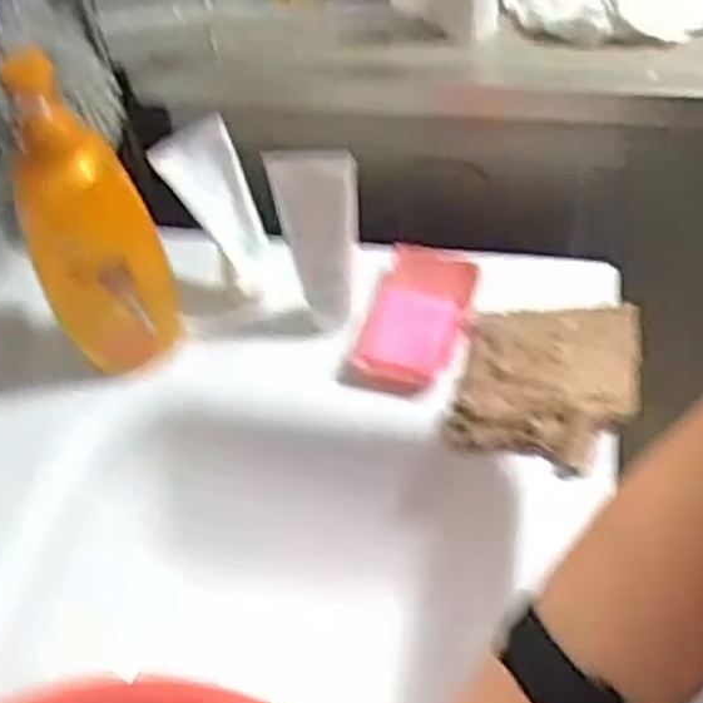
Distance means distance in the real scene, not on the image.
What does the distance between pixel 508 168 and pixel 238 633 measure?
44.7cm

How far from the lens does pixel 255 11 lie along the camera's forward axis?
2.676 ft

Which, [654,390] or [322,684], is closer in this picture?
[322,684]

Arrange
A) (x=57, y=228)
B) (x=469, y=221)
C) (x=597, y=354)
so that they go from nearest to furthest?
(x=57, y=228) < (x=597, y=354) < (x=469, y=221)

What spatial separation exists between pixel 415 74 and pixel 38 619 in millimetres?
534

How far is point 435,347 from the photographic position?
0.71m

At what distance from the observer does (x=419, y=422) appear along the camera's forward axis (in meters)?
0.70

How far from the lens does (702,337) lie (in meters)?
0.96

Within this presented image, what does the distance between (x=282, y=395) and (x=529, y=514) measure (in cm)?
20.3

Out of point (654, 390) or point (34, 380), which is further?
point (654, 390)

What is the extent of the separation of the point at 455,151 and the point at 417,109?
0.186 feet

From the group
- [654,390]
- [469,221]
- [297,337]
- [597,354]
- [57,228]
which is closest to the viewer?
[57,228]

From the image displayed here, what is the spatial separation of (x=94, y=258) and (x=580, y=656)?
42.7 cm

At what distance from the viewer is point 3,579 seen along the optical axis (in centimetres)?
77.7

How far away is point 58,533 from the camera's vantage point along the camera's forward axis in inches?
30.45

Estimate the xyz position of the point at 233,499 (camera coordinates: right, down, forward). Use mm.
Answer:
(-92, 115, 758)

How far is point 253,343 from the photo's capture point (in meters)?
0.76

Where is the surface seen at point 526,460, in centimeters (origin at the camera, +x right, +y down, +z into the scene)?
(12.3, 7.6, 67.6)

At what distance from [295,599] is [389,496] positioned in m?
0.12

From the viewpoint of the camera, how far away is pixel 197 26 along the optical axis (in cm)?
75.9

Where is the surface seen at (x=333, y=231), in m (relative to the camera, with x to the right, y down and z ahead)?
(-0.012, -0.084, 0.666)

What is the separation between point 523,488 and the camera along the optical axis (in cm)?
69.8
